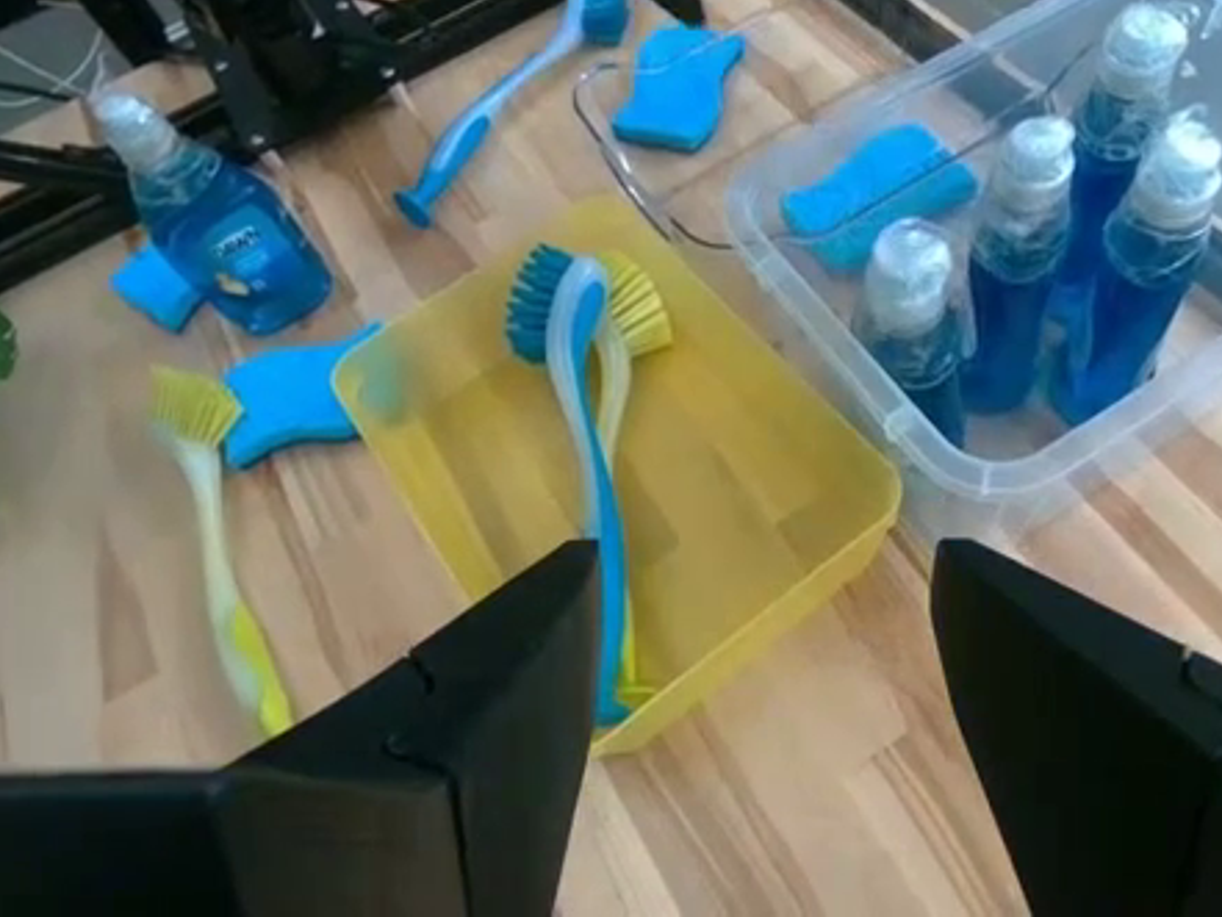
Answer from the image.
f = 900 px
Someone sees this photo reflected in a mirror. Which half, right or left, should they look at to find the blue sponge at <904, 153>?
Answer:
Left.
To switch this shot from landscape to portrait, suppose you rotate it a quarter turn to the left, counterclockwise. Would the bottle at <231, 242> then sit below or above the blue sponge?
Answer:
Below.
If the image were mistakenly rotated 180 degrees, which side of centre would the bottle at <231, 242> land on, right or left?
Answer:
Right.
